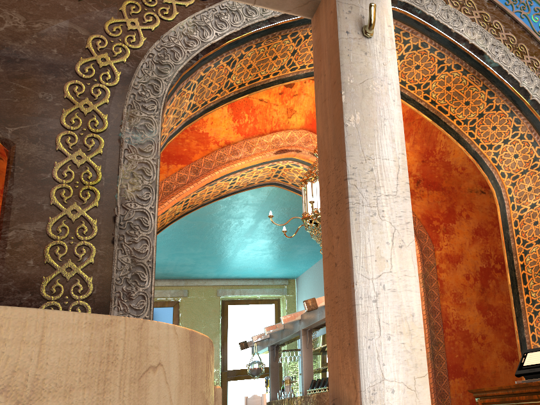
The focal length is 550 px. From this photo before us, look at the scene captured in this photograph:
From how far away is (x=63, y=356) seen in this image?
1.56 ft

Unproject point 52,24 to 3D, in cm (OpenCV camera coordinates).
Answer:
(-132, -111, 399)

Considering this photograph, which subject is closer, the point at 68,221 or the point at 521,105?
the point at 68,221

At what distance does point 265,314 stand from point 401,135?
13.6 metres

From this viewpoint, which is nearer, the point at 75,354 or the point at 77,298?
the point at 75,354

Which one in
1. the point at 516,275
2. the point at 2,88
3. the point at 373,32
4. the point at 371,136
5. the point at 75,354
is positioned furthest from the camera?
the point at 516,275

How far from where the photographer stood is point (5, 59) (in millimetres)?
3833

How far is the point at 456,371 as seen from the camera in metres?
7.19

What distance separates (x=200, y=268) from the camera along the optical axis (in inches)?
541

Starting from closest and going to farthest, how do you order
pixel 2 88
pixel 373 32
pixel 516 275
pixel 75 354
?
pixel 75 354 < pixel 373 32 < pixel 2 88 < pixel 516 275

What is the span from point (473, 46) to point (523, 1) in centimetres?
101

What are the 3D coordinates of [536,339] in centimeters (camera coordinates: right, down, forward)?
(264, 138, 498)

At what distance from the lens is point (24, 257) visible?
3456mm

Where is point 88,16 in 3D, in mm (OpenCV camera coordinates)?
(-1144, -1199, 4066)

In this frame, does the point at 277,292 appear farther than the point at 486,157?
Yes

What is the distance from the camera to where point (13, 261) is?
3.44 meters

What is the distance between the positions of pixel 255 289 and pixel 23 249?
1171 centimetres

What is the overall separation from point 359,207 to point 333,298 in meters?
0.29

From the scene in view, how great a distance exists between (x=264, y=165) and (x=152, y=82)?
396 cm

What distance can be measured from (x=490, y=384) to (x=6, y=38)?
6774 mm

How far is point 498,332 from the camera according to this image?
297 inches

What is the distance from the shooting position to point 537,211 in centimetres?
513

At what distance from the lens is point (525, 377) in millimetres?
4744
